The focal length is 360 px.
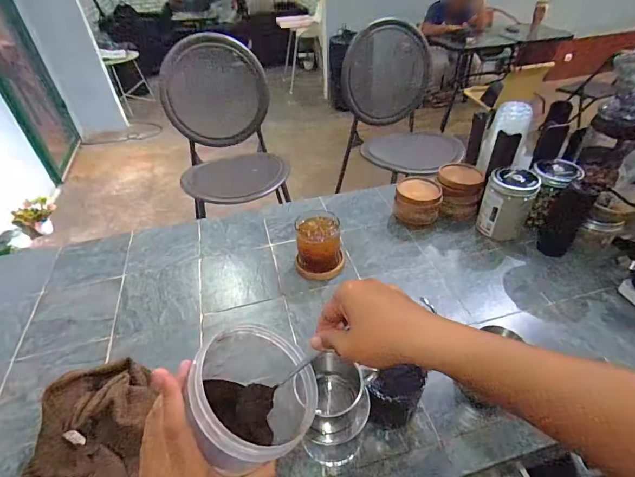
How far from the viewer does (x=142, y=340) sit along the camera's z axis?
1.949 ft

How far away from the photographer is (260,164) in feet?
4.989

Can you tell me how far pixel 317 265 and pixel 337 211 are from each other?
218 millimetres

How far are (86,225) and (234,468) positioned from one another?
2451mm

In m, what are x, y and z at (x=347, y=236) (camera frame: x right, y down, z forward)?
(0.064, -0.004, 0.761)

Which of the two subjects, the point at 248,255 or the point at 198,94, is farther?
the point at 198,94

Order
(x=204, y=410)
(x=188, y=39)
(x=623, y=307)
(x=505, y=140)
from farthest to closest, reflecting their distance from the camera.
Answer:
(x=188, y=39)
(x=505, y=140)
(x=623, y=307)
(x=204, y=410)

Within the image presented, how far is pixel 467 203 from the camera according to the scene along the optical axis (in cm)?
76.0

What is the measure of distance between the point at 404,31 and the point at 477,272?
3.606ft

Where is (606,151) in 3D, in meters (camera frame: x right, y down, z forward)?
(0.581, -0.175, 0.715)

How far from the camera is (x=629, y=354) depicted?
21.23 inches

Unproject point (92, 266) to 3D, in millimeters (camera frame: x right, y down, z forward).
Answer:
(-458, 58, 723)

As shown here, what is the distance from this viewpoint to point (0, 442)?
1.578 feet

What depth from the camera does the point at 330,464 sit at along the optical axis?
1.468 ft

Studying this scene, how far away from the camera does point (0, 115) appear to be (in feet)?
7.096

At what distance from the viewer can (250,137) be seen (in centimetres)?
148.0

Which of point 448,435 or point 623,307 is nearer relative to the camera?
point 448,435

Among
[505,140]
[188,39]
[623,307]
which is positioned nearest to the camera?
[623,307]

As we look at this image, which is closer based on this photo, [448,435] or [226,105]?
[448,435]

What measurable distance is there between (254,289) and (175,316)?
147mm

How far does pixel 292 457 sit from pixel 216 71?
1.315 metres

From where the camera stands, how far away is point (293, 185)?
242.1 cm

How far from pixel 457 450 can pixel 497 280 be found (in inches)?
12.59
